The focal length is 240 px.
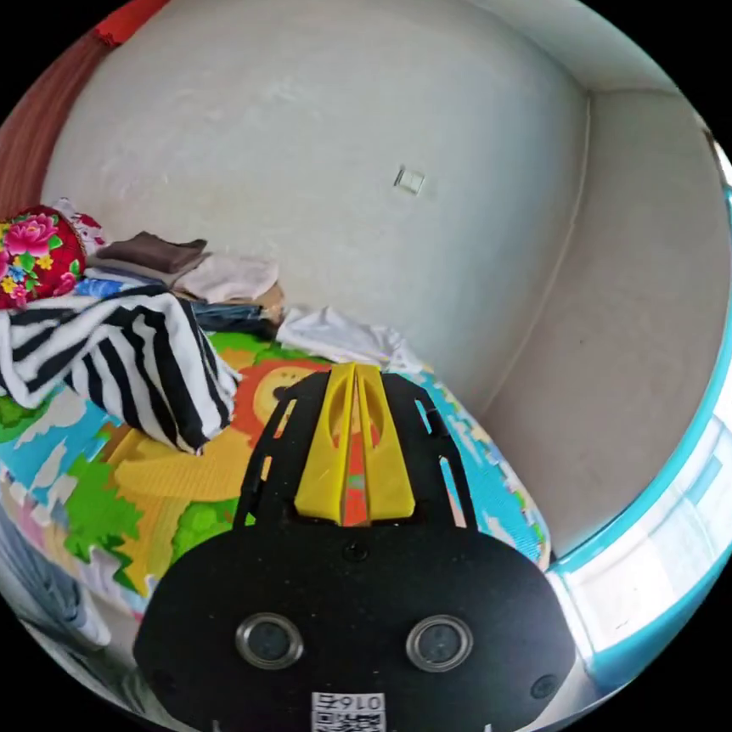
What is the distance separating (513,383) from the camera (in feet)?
5.703

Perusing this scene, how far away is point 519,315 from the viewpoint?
5.042ft

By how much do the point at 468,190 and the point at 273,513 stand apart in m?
1.553

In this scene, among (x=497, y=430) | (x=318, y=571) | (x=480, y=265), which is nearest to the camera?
(x=318, y=571)

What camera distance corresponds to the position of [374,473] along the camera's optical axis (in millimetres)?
68

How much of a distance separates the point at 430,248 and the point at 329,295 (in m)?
0.603

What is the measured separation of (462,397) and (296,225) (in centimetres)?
160.5

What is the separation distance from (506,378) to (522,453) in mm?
620

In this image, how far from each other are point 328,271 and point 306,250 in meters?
0.145

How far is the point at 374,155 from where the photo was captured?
0.900m

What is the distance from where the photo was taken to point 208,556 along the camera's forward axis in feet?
0.126

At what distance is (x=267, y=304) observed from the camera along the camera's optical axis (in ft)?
2.514

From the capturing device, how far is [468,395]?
177.5 centimetres

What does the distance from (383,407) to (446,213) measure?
1389 mm

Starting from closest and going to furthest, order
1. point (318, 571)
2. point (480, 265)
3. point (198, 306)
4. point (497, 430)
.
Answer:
1. point (318, 571)
2. point (198, 306)
3. point (480, 265)
4. point (497, 430)

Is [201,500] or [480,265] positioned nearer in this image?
[201,500]

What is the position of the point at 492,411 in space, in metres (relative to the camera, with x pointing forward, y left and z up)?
(1.872, -1.088, -0.383)

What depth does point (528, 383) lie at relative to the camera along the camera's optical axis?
160.2cm

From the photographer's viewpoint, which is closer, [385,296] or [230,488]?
[230,488]

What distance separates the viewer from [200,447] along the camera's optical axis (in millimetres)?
316

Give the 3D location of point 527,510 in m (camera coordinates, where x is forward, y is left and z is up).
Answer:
(0.421, -0.378, -0.330)

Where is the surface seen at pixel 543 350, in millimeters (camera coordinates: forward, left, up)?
(1512, -1332, 120)
